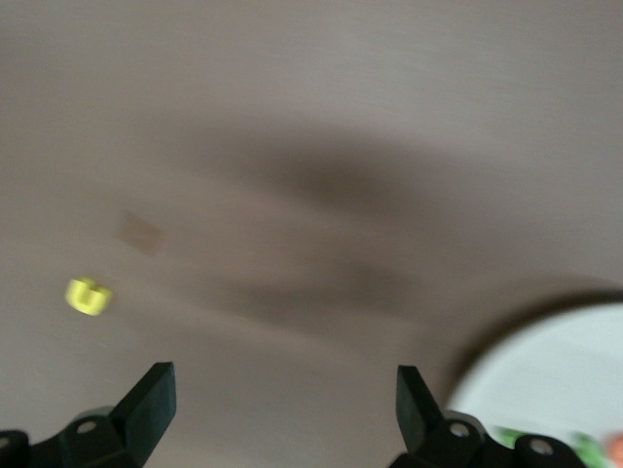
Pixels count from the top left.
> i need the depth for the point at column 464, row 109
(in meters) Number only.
0.209
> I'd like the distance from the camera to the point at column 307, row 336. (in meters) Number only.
0.266
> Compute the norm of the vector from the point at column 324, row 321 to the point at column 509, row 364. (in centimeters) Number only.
12.1
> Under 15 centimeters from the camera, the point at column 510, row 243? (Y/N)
N
